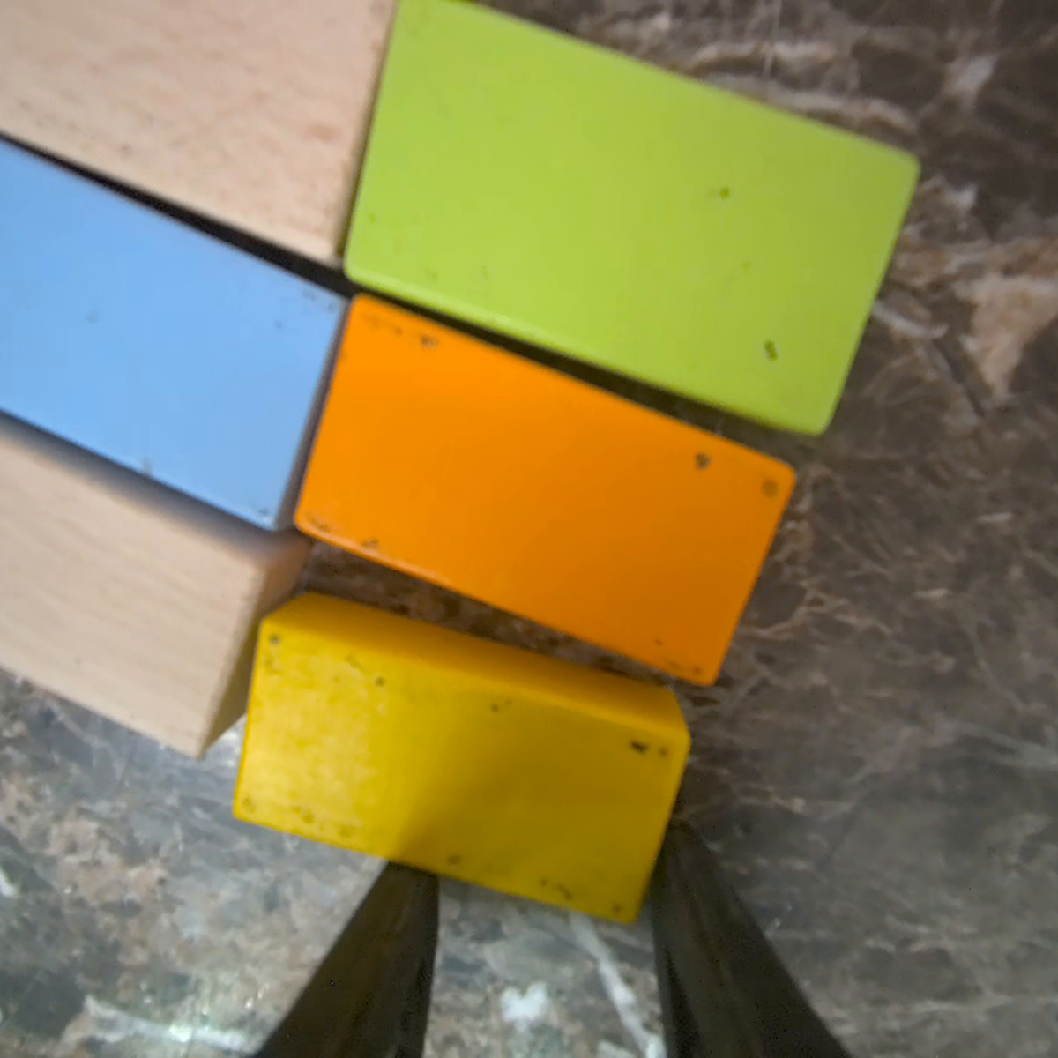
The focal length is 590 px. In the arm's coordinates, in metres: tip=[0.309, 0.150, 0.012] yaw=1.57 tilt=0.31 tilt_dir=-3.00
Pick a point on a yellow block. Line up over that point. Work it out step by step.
Yellow block: pixel (463, 760)
Going straight down, the gripper lands at: (550, 863)
Gap right in the image ≈ -0.012 m
Gap up in the image ≈ 0.022 m
Image right, in the arm's axes = (cos(yaw), sin(yaw)) = (cos(1.57), sin(1.57)) = (0.001, 1.000)
Image up, in the arm's axes = (-sin(yaw), cos(yaw)) = (-1.000, 0.001)
Move = gap right · image right + gap up · image up = -0.012 · (0.001, 1.000) + 0.022 · (-1.000, 0.001) = (-0.022, -0.012) m
New position = tip + move = (0.309, 0.150) + (-0.022, -0.012) = (0.287, 0.138) m
Distance to move = √((-0.022)² + (-0.012)²) = 0.025 m
Lined up to begin with (within 0.02 m)? 0.025 ≥ 0.02, so no
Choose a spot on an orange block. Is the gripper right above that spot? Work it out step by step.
Orange block: pixel (546, 495)
Going straight down, the gripper lands at: (550, 863)
Gap right in the image ≈ -0.001 m
Gap up in the image ≈ 0.056 m
Image right, in the arm's axes = (cos(yaw), sin(yaw)) = (cos(1.57), sin(1.57)) = (0.001, 1.000)
Image up, in the arm's axes = (-sin(yaw), cos(yaw)) = (-1.000, 0.001)
Move = gap right · image right + gap up · image up = -0.001 · (0.001, 1.000) + 0.056 · (-1.000, 0.001) = (-0.056, -0.001) m
New position = tip + move = (0.309, 0.150) + (-0.056, -0.001) = (0.253, 0.149) m
Distance to move = √((-0.056)² + (-0.001)²) = 0.056 m
Lined up (within 0.02 m)? 0.056 ≥ 0.02, so no
